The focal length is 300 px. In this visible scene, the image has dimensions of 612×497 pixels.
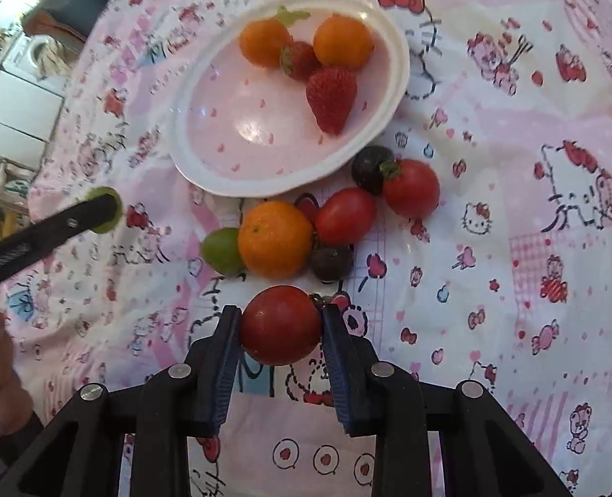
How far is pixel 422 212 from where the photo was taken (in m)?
0.14

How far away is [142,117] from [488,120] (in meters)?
0.32

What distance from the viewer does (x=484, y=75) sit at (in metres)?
0.15

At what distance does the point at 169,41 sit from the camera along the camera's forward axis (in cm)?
25.4

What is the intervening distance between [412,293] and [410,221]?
0.133 ft

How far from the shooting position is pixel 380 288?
0.15 m

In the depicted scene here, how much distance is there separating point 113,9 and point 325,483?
2.073 feet

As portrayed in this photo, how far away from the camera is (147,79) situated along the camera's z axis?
265 mm

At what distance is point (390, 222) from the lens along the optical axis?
16.4 centimetres

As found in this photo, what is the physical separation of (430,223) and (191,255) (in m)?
0.16

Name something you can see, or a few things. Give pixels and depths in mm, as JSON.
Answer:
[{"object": "red tomato", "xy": [281, 324], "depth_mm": 109}, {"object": "small green fruit", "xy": [221, 250], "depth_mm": 181}]

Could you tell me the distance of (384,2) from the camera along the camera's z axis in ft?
0.58

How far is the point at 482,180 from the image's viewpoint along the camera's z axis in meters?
0.14

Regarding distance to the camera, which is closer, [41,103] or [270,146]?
[270,146]

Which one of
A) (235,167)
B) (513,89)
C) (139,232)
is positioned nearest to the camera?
(513,89)

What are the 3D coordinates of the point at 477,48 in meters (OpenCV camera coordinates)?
(0.122, -0.134, 0.149)

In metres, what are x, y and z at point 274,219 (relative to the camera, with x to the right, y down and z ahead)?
(-0.016, -0.015, 0.159)

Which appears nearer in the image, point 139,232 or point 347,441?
point 347,441
